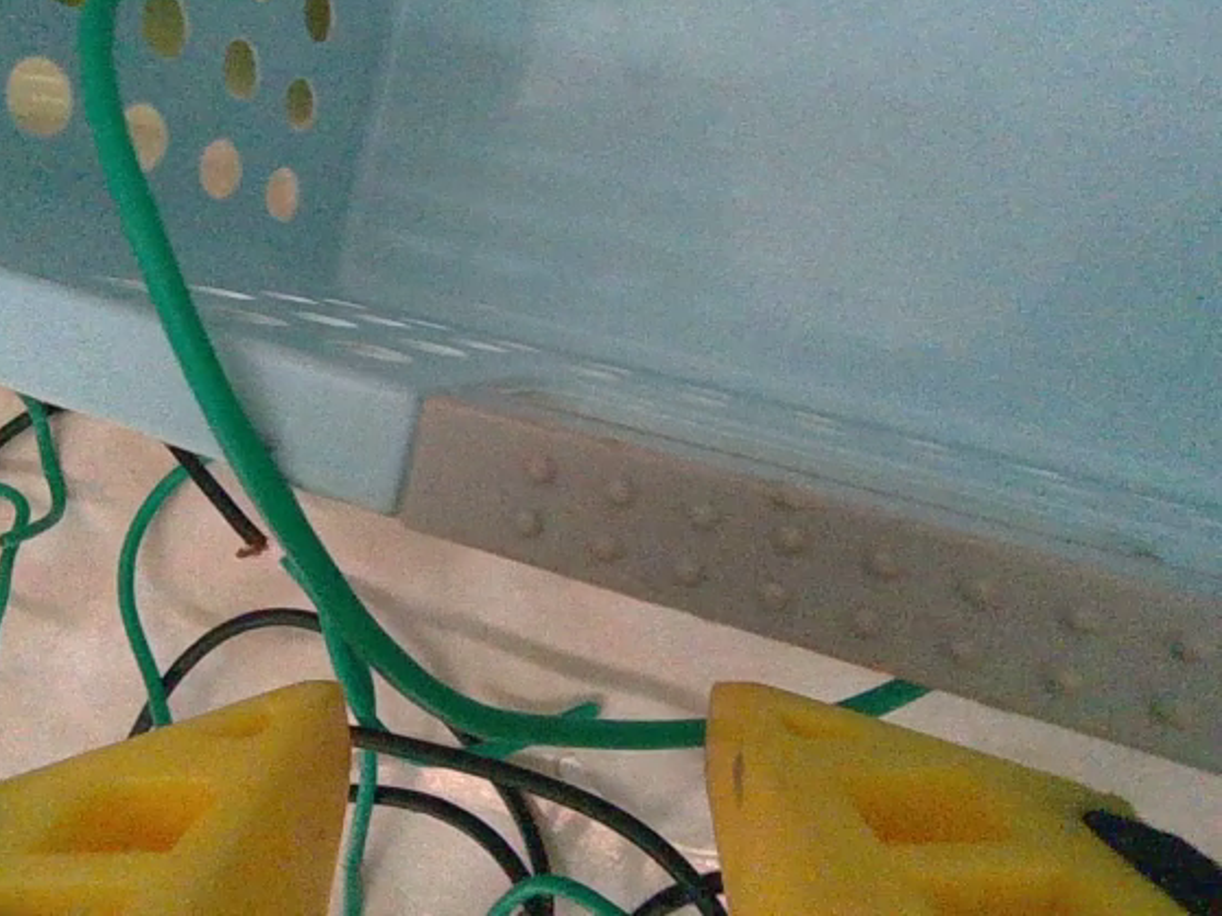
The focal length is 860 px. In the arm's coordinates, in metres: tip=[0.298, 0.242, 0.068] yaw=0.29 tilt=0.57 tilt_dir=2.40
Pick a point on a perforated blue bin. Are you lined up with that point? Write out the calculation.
Perforated blue bin: at (720, 239)
Going straight down, the gripper lands at: (631, 615)
Error right in the image ≈ 0.016 m
Error up in the image ≈ 0.063 m
Image right, in the arm's axes = (cos(yaw), sin(yaw)) = (cos(0.29), sin(0.29)) = (0.958, 0.286)
Image up, in the arm's axes = (-sin(yaw), cos(yaw)) = (-0.286, 0.958)
Move = error right * image right + error up * image up = 0.016 * (0.958, 0.286) + 0.063 * (-0.286, 0.958) = (-0.003, 0.065) m
Goal = tip + move = (0.298, 0.242) + (-0.003, 0.065) = (0.295, 0.307) m
Distance to move = sqrt((-0.003)^2 + 0.065^2) = 0.065 m
Lined up (within 0.02 m)? 0.065 >= 0.02, so no
